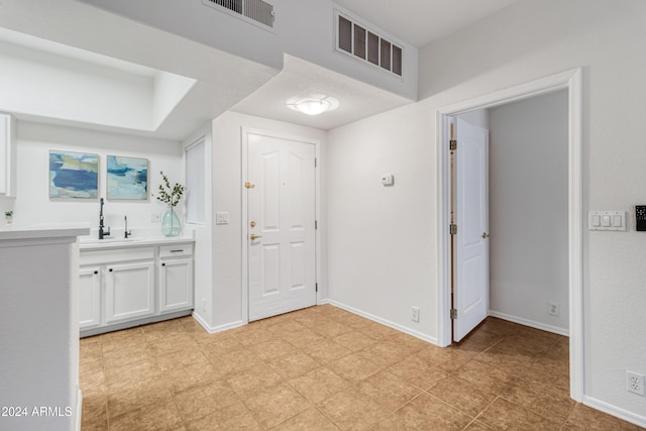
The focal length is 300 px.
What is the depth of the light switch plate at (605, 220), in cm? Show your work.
Edges: (588, 220), (626, 221)
Physical size: about 22.4 cm
Apparent size = sqrt((626 - 588)^2 + (221 - 220)^2) = 38 px
Depth = focal length * physical size / apparent size = 300 * 22.4 / 38 = 176.8 cm
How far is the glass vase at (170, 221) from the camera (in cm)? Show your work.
Edges: (170, 205), (170, 237)
Physical size: about 38.1 cm
Apparent size = 237 - 205 = 32 px
Depth = focal length * physical size / apparent size = 300 * 38.1 / 32 = 357.2 cm
